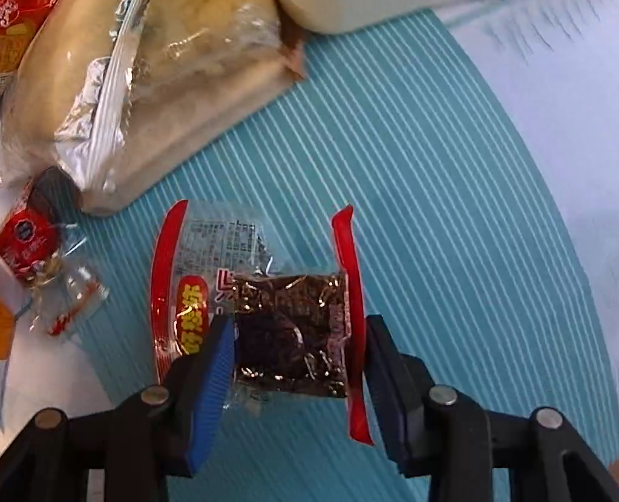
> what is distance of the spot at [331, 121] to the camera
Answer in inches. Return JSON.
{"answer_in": 5.5}
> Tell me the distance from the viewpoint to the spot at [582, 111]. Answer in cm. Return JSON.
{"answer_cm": 12.3}
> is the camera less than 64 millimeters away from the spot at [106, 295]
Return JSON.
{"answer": false}
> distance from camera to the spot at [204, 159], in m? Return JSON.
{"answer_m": 0.147}
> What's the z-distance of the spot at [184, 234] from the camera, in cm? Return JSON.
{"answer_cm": 13.1}
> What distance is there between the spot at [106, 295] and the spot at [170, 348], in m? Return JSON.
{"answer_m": 0.058}
